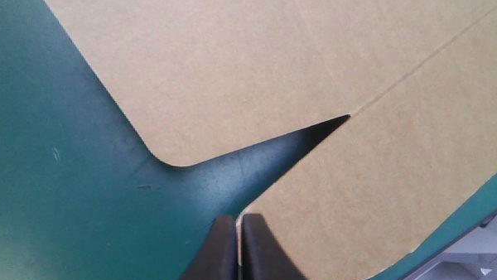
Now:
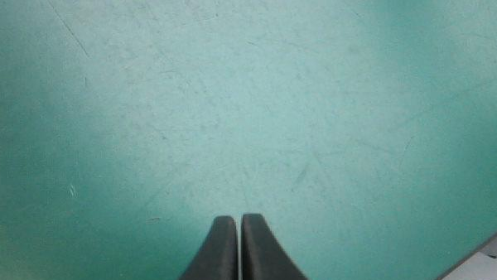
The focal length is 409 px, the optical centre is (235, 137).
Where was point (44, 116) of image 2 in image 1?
[25, 73]
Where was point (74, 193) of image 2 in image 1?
[58, 157]
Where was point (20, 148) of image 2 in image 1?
out of view
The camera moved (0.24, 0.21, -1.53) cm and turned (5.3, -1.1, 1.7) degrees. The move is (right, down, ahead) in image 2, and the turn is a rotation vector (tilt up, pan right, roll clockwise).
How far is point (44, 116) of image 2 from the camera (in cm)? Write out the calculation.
Match in image 1: (25, 73)
Lens distortion: small
With the camera's turn undone = (25, 73) rotated by (-5.3, 1.1, -1.7) degrees = (36, 118)
Disparity in x = 36 − 44 = -8 px, too small to triangulate
Depth by eye ≈ 25.7 cm
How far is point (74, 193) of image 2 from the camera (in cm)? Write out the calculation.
Match in image 1: (58, 157)
Lens distortion: small
With the camera's turn undone = (58, 157) rotated by (-5.3, 1.1, -1.7) degrees = (67, 200)
Disparity in x = 67 − 74 = -7 px, too small to triangulate
Depth by eye ≈ 25.0 cm
